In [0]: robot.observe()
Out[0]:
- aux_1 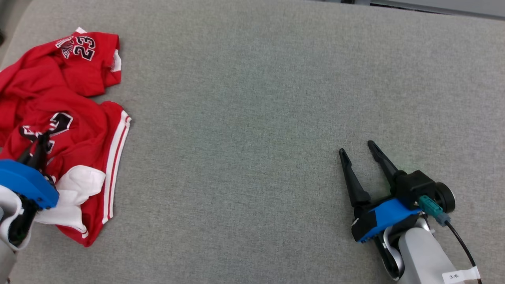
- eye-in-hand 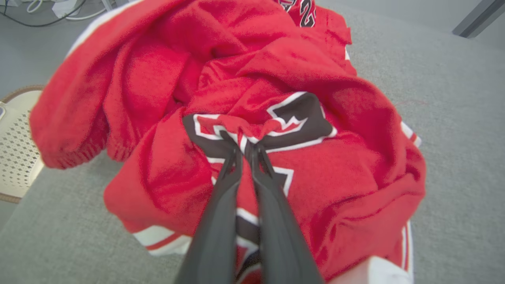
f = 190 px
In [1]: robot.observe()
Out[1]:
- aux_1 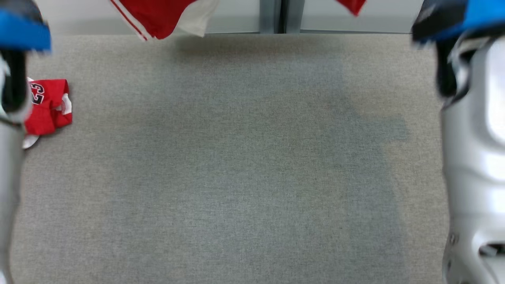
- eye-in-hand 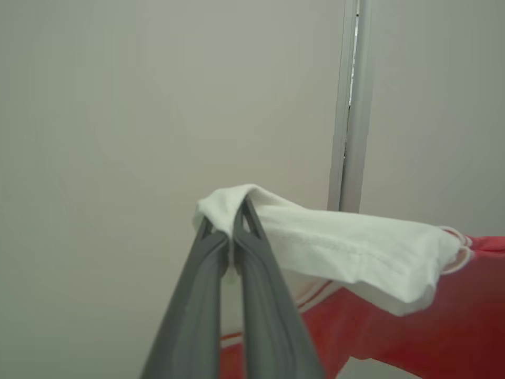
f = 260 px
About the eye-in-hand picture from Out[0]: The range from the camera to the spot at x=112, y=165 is 15 centimeters.
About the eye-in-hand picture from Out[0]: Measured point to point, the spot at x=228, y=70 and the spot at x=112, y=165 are 12 centimeters apart.
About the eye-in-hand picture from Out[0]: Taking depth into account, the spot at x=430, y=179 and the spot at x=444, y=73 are 15 centimeters apart.
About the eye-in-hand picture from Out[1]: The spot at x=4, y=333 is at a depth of 47 centimeters.
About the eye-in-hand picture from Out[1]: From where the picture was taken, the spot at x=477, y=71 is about 56 centimeters away.
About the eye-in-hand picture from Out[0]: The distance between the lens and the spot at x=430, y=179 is 14 centimeters.
